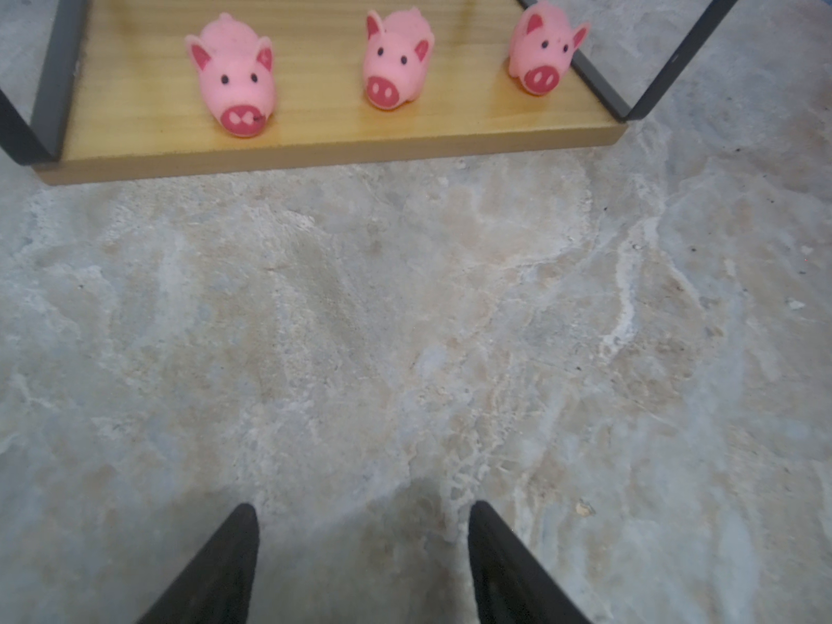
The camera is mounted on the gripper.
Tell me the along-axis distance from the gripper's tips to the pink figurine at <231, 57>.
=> 10.4 cm from the fingertips.
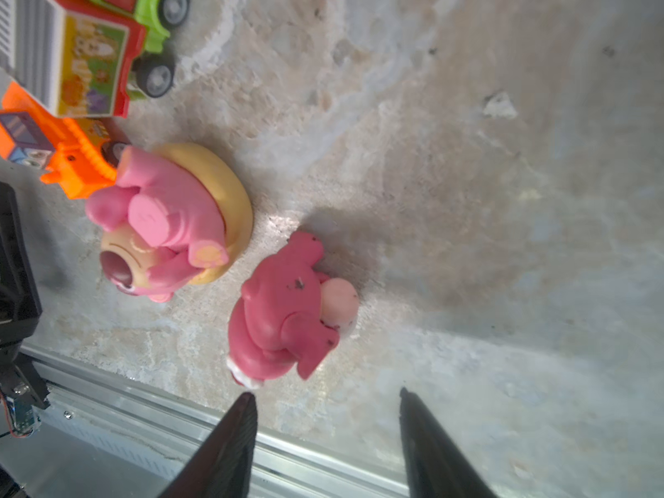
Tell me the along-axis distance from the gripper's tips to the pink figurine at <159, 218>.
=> 2.5 cm from the fingertips.
